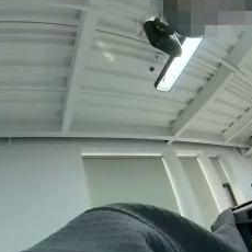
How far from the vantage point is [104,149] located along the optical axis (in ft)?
7.937

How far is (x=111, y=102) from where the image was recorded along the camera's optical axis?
224.0 centimetres

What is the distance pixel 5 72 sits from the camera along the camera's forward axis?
1.385m

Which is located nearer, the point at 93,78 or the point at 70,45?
the point at 70,45

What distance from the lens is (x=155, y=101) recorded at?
2.515m

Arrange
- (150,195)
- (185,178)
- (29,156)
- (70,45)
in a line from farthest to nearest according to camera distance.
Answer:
1. (185,178)
2. (150,195)
3. (29,156)
4. (70,45)

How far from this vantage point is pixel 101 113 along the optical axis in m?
2.317

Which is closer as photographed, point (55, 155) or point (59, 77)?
point (59, 77)

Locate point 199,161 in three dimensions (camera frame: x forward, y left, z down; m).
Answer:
(3.597, -1.610, 0.701)

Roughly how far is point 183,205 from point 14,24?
3145 millimetres

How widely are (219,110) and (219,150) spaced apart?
1.296m

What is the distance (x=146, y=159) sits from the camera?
9.534ft

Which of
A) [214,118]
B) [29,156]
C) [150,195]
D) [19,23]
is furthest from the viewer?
[214,118]

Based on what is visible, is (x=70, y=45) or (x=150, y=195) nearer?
(x=70, y=45)

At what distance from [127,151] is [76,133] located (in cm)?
90.4

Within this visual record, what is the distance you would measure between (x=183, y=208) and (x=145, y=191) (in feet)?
2.388

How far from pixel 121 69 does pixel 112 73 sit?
0.108 meters

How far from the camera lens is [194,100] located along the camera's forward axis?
2.746 meters

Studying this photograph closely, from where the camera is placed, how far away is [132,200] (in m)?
2.244

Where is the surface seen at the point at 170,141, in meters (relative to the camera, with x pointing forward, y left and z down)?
(3.130, -0.809, 0.271)

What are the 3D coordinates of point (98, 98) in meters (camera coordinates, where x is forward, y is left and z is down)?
(2.120, 0.326, -0.345)

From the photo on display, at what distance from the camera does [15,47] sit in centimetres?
127.2

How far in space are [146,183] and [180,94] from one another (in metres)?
1.423
